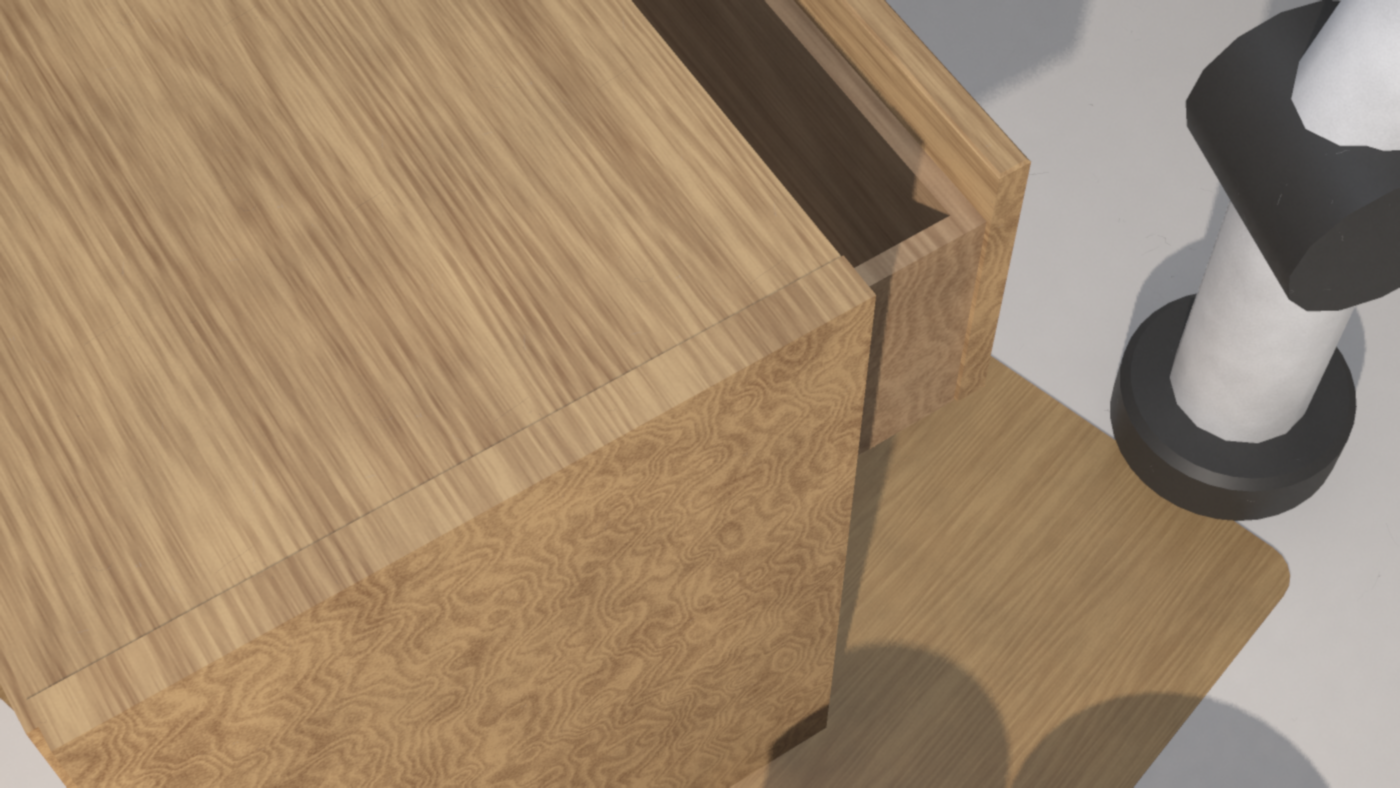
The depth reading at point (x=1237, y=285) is 80.9 cm.
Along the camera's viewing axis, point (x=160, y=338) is 58.1 cm out.
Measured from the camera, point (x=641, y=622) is 66.8 cm away.
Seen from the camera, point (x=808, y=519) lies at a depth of 68.2 cm.
